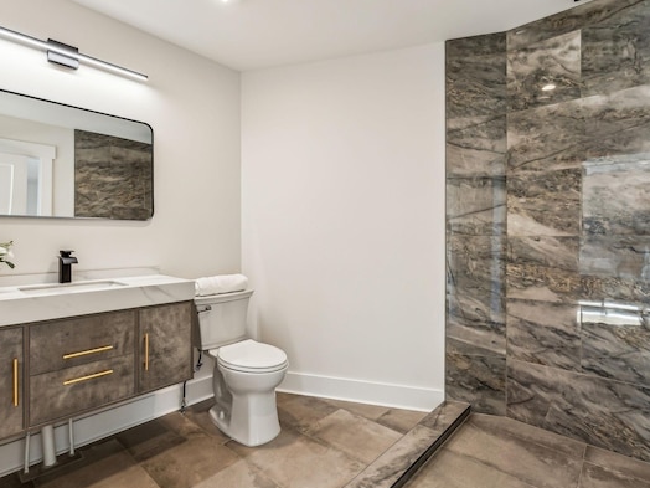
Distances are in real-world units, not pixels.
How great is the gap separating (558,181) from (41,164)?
2.92 meters

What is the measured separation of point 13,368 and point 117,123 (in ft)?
4.83

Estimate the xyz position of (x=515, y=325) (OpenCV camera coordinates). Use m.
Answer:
(1.21, 0.52, 2.34)

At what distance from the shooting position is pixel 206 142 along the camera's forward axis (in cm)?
288

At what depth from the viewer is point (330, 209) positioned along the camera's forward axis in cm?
285

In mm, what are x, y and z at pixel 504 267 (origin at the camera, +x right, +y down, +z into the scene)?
(1160, 153, 2395)

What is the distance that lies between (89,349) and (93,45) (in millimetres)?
1738

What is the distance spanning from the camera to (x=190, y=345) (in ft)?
7.27

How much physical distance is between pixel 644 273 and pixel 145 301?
2627 mm

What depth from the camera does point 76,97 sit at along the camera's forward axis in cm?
221

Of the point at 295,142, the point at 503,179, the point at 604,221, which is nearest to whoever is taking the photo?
the point at 604,221

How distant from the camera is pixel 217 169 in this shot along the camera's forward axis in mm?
2956

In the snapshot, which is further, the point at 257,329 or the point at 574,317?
the point at 257,329

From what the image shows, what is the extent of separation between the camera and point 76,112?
2.21 meters

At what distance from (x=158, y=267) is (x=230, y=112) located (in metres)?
1.34

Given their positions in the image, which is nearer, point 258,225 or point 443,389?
point 443,389

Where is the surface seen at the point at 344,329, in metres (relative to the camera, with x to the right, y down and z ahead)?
(0.15, 0.65, 2.84)

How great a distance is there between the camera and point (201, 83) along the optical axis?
2.83 m

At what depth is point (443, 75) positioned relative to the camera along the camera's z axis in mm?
2517

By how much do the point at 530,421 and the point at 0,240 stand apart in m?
3.13

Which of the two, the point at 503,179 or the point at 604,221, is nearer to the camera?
the point at 604,221

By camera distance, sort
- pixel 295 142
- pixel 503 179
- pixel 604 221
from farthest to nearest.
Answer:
pixel 295 142 > pixel 503 179 > pixel 604 221

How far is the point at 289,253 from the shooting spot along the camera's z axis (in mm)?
2991
